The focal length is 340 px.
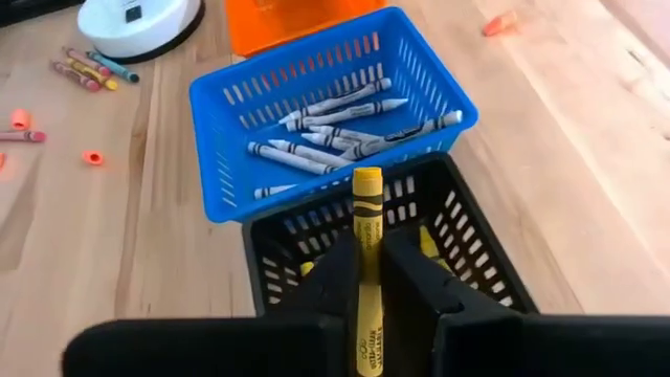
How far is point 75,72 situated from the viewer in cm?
34.9

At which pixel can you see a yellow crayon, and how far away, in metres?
[366,225], 0.101 metres

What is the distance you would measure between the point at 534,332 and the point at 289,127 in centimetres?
23.9

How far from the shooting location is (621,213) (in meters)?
0.20

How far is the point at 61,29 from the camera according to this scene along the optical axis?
15.80 inches

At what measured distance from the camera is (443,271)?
77 millimetres

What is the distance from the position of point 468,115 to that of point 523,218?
0.253ft

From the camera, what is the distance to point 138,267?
0.769 ft

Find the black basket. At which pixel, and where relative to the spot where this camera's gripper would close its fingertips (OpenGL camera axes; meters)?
(466, 246), offset (0.052, -0.011, -0.062)

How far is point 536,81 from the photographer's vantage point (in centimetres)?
25.2

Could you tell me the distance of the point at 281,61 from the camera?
234 mm

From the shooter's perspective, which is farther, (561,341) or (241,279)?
(241,279)

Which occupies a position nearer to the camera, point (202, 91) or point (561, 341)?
point (561, 341)

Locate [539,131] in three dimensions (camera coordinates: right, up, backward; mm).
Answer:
(136, 39, -232)

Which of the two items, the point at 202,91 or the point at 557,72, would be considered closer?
the point at 202,91

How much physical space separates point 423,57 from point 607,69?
0.490 ft

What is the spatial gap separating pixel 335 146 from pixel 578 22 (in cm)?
22.4

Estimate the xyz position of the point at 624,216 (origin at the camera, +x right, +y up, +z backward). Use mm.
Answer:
(166, -16, -197)

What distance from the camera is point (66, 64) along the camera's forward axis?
36.4 cm
